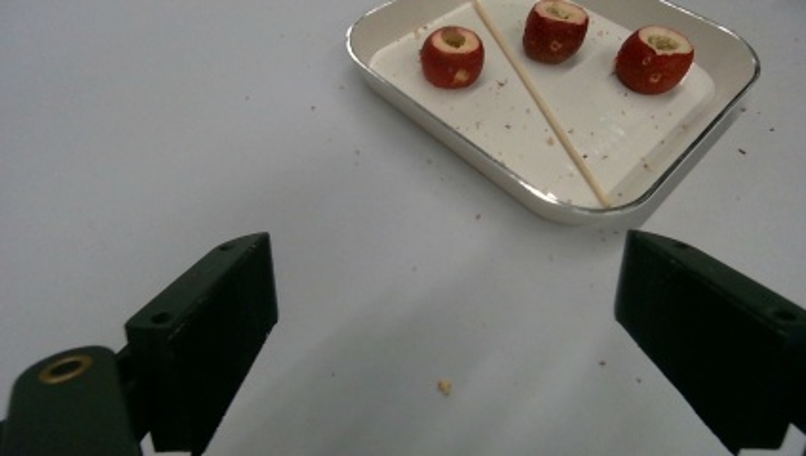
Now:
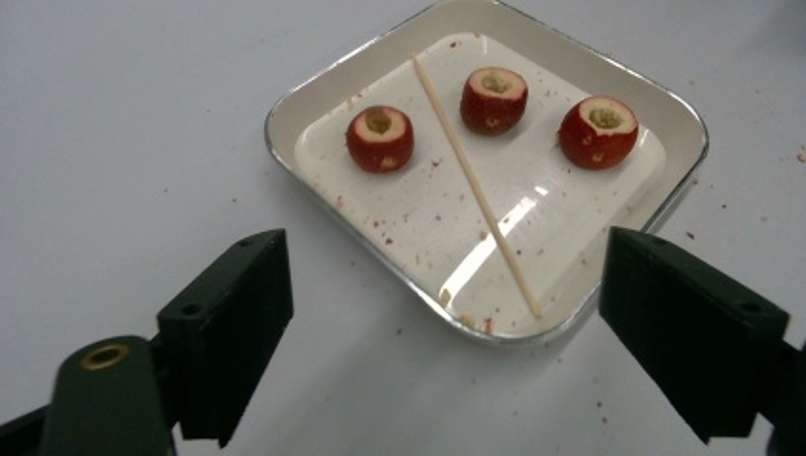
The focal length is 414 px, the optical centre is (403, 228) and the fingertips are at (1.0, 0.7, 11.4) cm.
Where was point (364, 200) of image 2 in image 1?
[437, 109]
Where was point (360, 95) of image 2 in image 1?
[425, 28]
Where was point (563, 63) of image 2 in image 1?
[615, 6]
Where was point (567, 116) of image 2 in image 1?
[626, 42]
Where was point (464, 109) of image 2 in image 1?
[528, 35]
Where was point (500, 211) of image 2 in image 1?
[564, 124]
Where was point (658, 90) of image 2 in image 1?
[708, 24]
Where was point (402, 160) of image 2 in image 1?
[473, 75]
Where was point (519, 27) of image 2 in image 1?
out of view
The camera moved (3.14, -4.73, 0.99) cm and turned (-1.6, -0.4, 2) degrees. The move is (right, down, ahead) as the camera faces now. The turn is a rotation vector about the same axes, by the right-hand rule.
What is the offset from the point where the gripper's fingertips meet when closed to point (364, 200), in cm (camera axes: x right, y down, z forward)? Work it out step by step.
In image 1: (437, 109)
Lens distortion: small
Corrected for the turn = (437, 109) rotated by (1.6, 0.4, -2) degrees = (436, 95)
Parallax in y = 95 - 200 = -105 px
Pixels from centre = 95 - 228 = -133 px
Depth = (focal length · move down - pixels from centre · move ahead) / parallax = (414 · (-4.73) - (-133) · 0.99) / (-105) = (-1958.22 - (-131.67)) / (-105) = -1826.55 / (-105) = 17.4 cm
Right of the camera = (x - centre x) · depth / focal length = (364 - 403) · 17.4 / 414 = -1.6 cm
Down from the camera = (y - centre y) · depth / focal length = (200 - 228) · 17.4 / 414 = -1.2 cm
Offset = (right, down, depth) - fingertips = (-1.6, -1.2, 17.4) - (1.0, 0.7, 11.4) = (-2.6, -1.9, 6.0) cm
Is that point where the fingertips would close? no
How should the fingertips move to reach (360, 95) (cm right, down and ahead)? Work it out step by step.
In image 1: (425, 28)
Lens distortion: small
Corrected for the turn = (425, 28) rotated by (1.6, 0.4, -2) degrees = (421, 13)
Parallax in y = 13 - 95 = -82 px
Pixels from centre = 13 - 228 = -215 px
Depth = (focal length · move down - pixels from centre · move ahead) / parallax = (414 · (-4.73) - (-215) · 0.99) / (-82) = (-1958.22 - (-212.85)) / (-82) = -1745.37 / (-82) = 21.3 cm
Right of the camera = (x - centre x) · depth / focal length = (360 - 403) · 21.3 / 414 = -2.2 cm
Down from the camera = (y - centre y) · depth / focal length = (95 - 228) · 21.3 / 414 = -6.8 cm
Offset = (right, down, depth) - fingertips = (-2.2, -6.8, 21.3) - (1.0, 0.7, 11.4) = (-3.2, -7.5, 9.9) cm
Is that point where the fingertips would close? no
